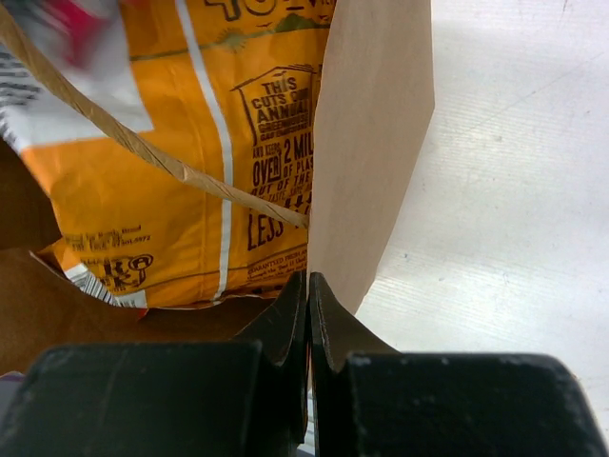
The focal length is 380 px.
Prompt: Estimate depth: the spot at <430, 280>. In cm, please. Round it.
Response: Somewhere near 40 cm.

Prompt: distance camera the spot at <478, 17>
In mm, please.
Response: I'd say 352 mm.

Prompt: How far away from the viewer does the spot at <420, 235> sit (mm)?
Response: Maybe 397 mm.

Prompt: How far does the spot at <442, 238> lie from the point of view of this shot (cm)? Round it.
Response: Depth: 39 cm.

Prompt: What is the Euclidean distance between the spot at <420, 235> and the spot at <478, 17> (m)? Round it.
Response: 0.22 m

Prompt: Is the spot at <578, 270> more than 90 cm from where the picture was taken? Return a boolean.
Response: False

